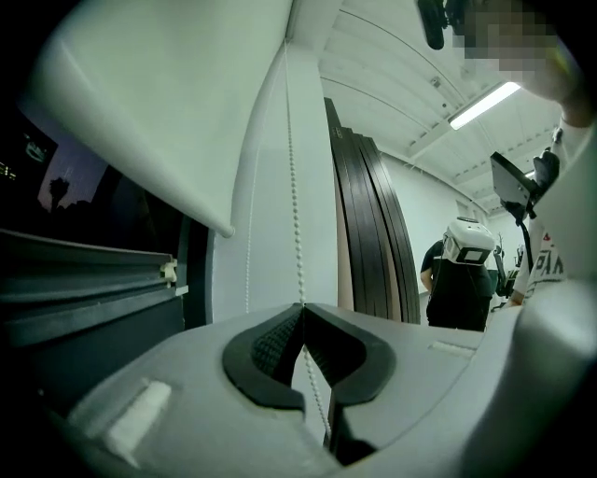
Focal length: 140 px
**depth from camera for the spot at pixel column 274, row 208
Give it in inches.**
11.2

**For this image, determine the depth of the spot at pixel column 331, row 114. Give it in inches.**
17.1

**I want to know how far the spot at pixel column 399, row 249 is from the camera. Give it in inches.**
20.7

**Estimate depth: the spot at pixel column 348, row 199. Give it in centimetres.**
39.0

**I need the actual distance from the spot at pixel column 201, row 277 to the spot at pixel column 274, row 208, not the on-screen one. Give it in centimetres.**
19.0

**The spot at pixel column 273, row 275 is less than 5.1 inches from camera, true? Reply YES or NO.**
NO

